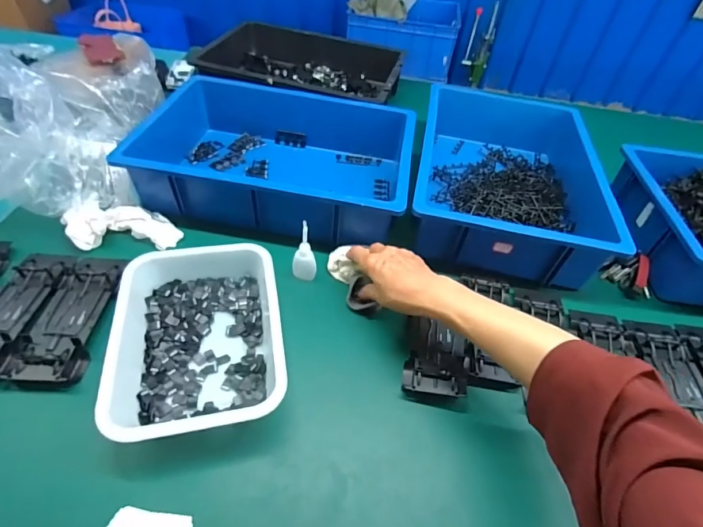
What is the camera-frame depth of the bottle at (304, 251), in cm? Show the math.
Opposite edges: (304, 220), (304, 280)
Physical size across the view ≈ 8.7 cm
Apparent size = 280 − 220 = 60 px
Focal length ≈ 400 px
Distance = focal length × physical size / apparent size = 400 × 8.7 / 60 = 58.0 cm
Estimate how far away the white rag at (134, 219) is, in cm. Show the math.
Opposite edges: (64, 232), (180, 230)
Physical size across the view ≈ 18.4 cm
Apparent size = √((180 − 64)² + (232 − 230)²) = 116 px
Distance = focal length × physical size / apparent size = 400 × 18.4 / 116 = 63.4 cm
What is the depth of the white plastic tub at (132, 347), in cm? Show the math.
Opposite edges: (190, 248), (190, 432)
Physical size across the view ≈ 22.9 cm
Apparent size = 432 − 248 = 184 px
Distance = focal length × physical size / apparent size = 400 × 22.9 / 184 = 49.8 cm
